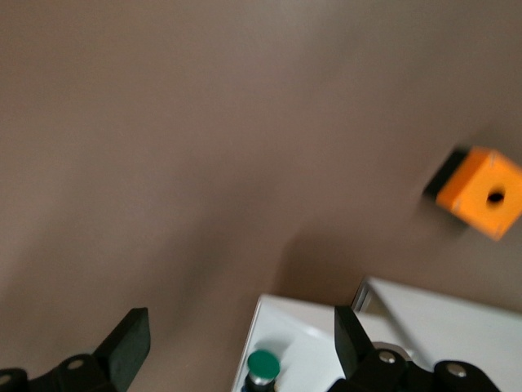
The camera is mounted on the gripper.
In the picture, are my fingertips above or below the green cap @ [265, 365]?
Above

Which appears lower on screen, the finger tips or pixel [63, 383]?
Pixel [63, 383]

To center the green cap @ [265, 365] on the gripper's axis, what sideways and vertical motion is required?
Right 1.6 cm; down 18.3 cm

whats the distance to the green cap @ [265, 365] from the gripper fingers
Roughly 28.7 cm

